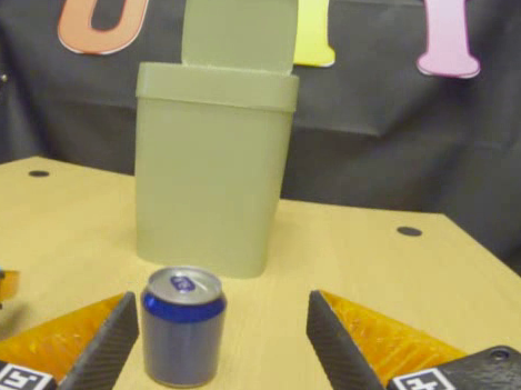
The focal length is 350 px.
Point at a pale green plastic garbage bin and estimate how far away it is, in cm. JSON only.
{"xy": [212, 97], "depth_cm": 40.0}
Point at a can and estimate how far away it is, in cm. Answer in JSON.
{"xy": [183, 297], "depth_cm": 22.7}
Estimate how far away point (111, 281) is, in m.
0.397
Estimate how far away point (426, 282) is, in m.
0.431
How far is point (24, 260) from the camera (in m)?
0.405
